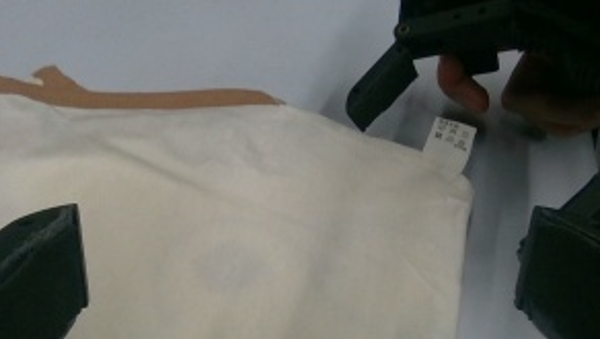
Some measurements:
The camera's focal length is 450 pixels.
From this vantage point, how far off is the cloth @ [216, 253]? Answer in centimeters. Roughly 16.8 centimeters from the viewpoint.
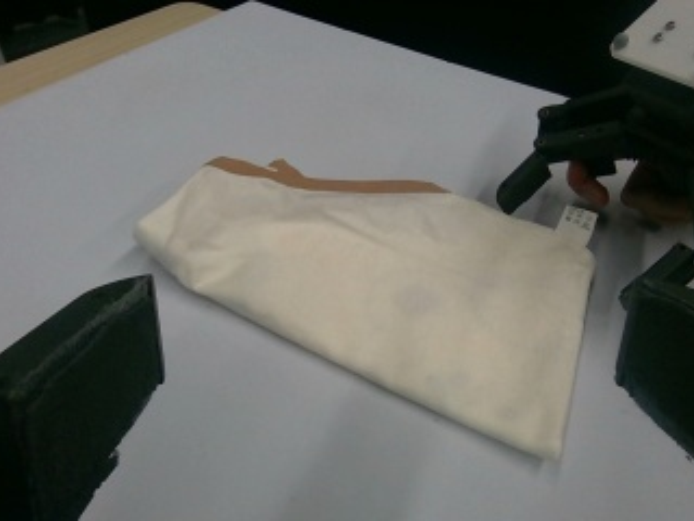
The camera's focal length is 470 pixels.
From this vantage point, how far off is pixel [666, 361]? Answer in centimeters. Roughly 7.5 centimeters from the viewpoint.
